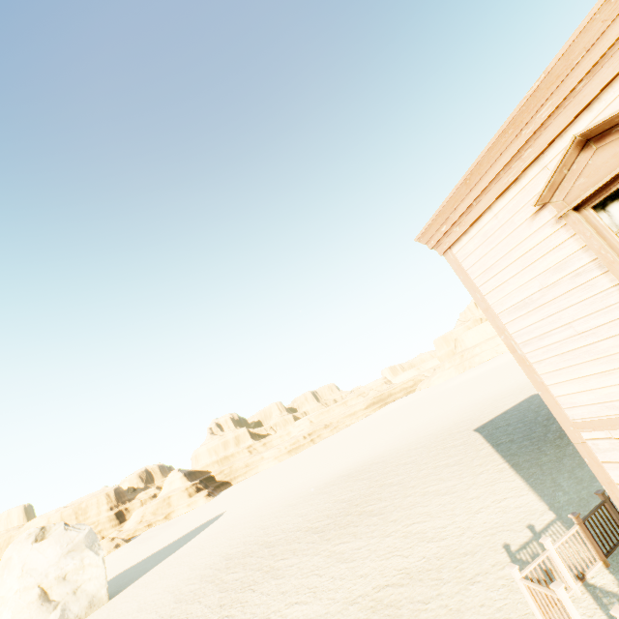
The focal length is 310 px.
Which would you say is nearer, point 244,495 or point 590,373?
point 590,373

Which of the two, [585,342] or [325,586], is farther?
[325,586]

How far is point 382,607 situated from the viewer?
27.9ft

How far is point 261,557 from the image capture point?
1708cm

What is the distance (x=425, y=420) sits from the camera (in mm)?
37875

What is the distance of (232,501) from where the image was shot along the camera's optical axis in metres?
49.2

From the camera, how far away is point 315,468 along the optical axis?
41375mm

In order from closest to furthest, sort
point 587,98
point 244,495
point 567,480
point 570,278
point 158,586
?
point 587,98 → point 570,278 → point 567,480 → point 158,586 → point 244,495

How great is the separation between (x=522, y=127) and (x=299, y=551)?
1861 centimetres

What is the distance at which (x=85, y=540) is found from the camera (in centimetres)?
2561

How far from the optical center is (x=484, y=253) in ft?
14.8

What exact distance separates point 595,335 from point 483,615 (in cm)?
716

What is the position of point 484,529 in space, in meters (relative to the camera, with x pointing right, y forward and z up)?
(5.56, 9.86, -7.01)

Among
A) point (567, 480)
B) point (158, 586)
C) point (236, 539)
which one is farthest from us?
point (236, 539)

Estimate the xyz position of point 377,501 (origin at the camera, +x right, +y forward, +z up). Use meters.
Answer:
(3.78, 17.14, -10.63)

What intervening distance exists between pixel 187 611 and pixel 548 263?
2029cm

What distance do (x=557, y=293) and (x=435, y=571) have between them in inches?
369

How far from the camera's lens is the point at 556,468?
11.5m

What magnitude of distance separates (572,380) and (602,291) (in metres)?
1.25

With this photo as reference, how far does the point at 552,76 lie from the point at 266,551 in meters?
22.3

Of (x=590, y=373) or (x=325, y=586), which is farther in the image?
(x=325, y=586)

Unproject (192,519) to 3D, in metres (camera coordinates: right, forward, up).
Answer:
(-18.84, 50.03, -34.01)

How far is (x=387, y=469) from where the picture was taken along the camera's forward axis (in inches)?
906
